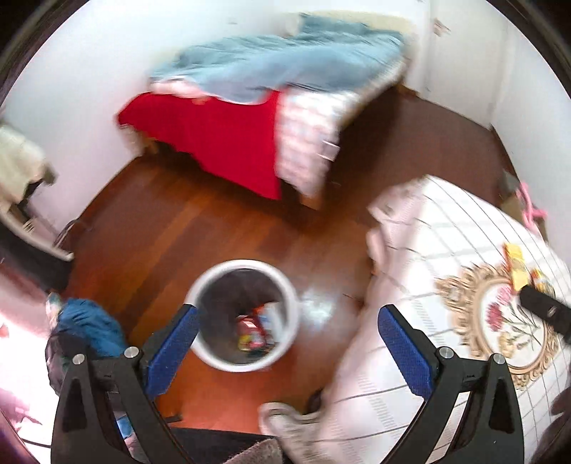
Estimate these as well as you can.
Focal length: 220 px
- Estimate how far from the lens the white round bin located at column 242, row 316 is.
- ~63.4 centimeters
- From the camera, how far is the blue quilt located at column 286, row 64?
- ~47.2 centimeters
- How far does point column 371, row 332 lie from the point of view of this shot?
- ~28.8 centimeters
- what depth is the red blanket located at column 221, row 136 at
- ~76.3 centimeters
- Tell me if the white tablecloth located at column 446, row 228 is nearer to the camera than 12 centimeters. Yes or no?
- No
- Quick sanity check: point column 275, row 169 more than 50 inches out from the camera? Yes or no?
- No
